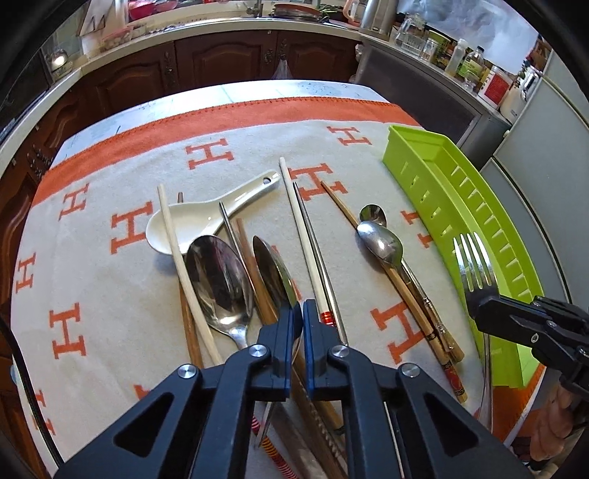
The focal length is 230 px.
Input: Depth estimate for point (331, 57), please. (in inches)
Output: about 26.9 inches
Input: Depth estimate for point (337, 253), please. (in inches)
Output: about 6.8 inches
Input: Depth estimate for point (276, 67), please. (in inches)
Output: about 26.3 inches
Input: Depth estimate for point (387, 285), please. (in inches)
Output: about 6.5 inches
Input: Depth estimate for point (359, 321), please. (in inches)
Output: about 5.9 inches
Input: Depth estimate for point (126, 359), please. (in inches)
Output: about 4.3 inches
